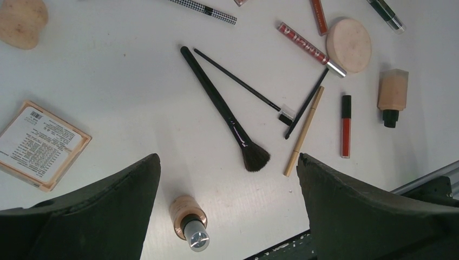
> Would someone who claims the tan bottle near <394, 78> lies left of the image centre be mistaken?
Yes
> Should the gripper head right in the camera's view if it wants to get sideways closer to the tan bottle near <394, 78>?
Yes
